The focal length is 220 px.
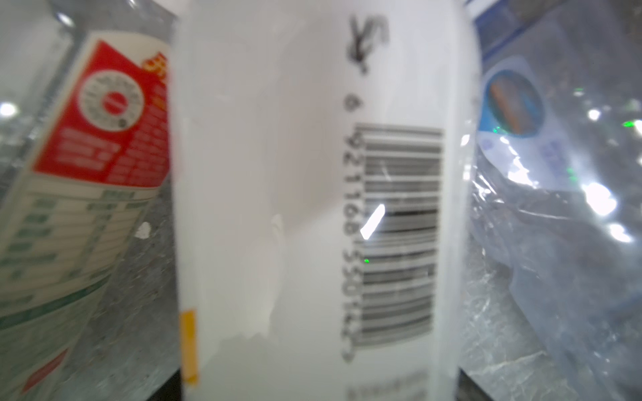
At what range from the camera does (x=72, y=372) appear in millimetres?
99

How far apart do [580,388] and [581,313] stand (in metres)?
0.04

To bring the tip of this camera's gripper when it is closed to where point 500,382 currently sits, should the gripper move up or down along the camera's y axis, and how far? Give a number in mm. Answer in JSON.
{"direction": "down", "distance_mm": 38}

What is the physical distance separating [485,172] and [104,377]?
0.19 meters

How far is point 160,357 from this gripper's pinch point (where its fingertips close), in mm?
74

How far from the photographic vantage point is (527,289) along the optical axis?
0.11 m

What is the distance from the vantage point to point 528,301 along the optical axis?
0.11 metres

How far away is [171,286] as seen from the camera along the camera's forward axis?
0.10m

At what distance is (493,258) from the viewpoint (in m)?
0.11

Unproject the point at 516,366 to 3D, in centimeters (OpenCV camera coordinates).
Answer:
(9.6, 8.2, 11.1)

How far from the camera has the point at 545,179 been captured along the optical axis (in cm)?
10.7

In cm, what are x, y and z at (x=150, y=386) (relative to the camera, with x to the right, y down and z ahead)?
(-7.7, 8.3, 10.1)

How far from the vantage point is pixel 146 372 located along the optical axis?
101 millimetres

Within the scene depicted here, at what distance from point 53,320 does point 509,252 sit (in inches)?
6.56

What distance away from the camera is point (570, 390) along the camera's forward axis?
0.11 m

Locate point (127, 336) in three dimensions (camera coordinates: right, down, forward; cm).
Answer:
(-8.6, 6.1, 10.0)

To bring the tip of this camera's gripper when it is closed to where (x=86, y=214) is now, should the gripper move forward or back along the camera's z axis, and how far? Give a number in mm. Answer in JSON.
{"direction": "back", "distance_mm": 41}

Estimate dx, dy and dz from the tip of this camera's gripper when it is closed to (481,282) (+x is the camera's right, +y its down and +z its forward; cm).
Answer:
(7.8, -0.9, 1.4)

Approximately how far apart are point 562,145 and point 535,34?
0.05m

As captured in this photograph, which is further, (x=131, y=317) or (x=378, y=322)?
(x=131, y=317)

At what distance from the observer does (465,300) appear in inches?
4.24

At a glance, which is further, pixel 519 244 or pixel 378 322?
pixel 519 244

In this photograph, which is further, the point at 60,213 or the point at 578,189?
the point at 578,189

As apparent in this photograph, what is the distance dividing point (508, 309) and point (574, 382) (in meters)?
0.05
